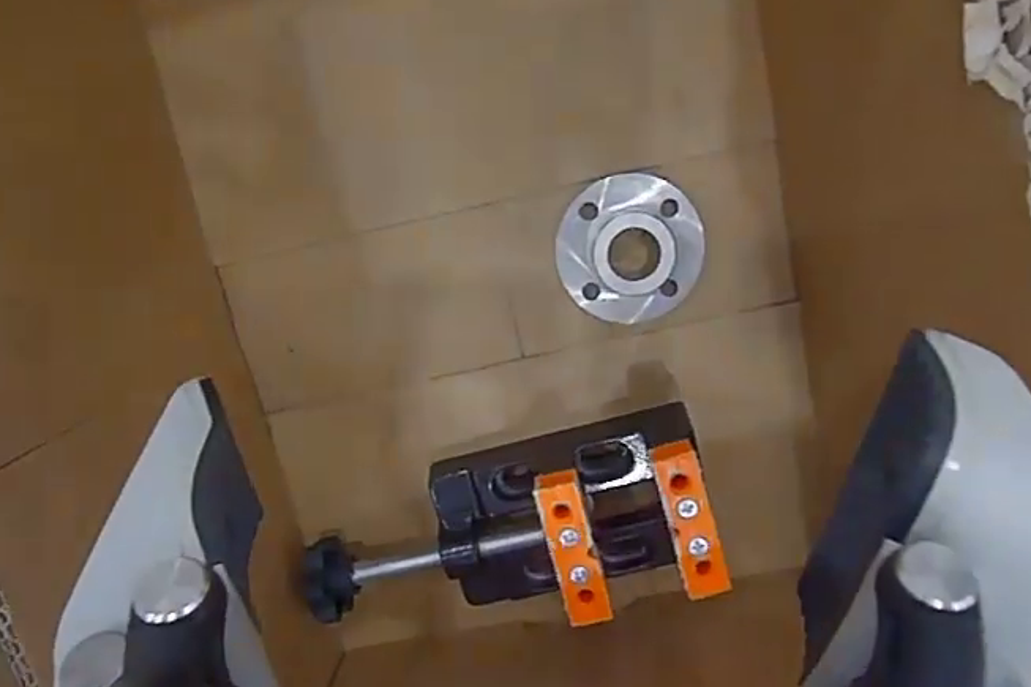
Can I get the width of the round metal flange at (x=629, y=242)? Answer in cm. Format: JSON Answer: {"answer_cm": 5.5}
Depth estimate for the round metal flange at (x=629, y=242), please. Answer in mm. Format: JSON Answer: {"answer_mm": 288}
